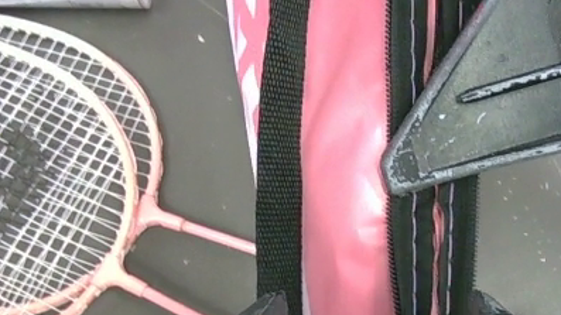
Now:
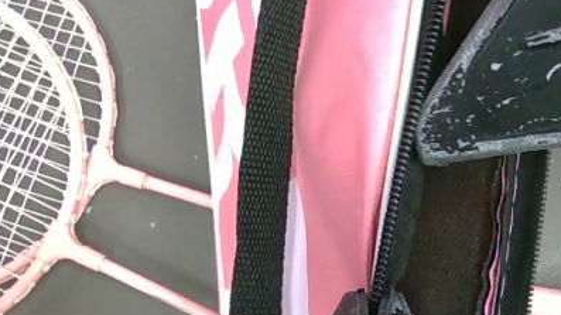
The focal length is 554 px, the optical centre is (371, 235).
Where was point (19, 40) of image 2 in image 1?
[89, 110]
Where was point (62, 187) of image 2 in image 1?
[116, 227]
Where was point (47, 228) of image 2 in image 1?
[101, 260]
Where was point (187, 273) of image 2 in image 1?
[214, 302]
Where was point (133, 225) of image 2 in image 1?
[171, 261]
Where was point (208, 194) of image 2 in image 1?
[234, 236]
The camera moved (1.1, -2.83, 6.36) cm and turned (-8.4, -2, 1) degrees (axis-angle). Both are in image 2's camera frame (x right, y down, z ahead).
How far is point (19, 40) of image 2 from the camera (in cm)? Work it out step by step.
Match in image 1: (89, 110)
Lens distortion: too large to triangulate
Depth by eye ~ 29.2 cm
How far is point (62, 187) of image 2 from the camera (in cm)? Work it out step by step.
Match in image 1: (116, 227)
Lens distortion: small
Corrected for the turn = (116, 227) rotated by (8.4, 2, -1) degrees = (135, 150)
Shift in x = 135 - 62 = 73 px
Pixels from centre = 135 - 371 = -236 px
Depth = (focal length * move right - pixels from centre * move ahead) / shift = (554 * 1.1 - (-236) * 6.36) / 73 = (609.4 - (-1500.96)) / 73 = 2110.36 / 73 = 28.9 cm
